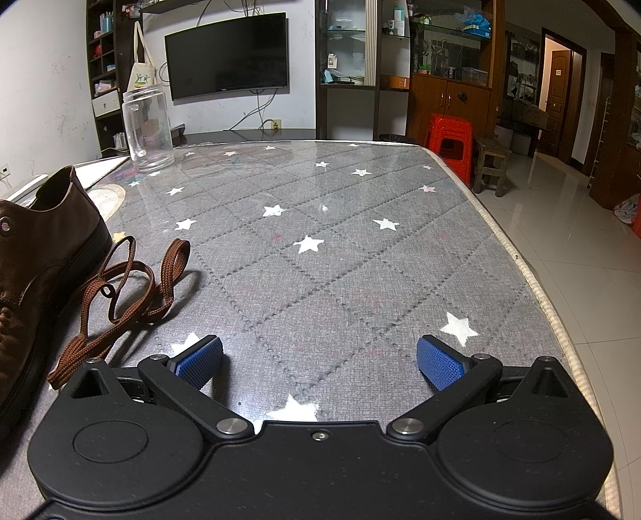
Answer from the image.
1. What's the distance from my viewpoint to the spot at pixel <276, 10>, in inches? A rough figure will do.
Approx. 62 in.
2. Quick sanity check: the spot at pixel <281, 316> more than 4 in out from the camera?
Yes.
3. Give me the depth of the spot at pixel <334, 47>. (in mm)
Approx. 1541 mm.
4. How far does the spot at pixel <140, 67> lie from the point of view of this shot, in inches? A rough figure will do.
Approx. 68 in.
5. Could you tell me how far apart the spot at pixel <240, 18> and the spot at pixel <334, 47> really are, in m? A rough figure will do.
Approx. 0.80 m.
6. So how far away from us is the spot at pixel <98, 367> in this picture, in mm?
Approx. 68 mm.
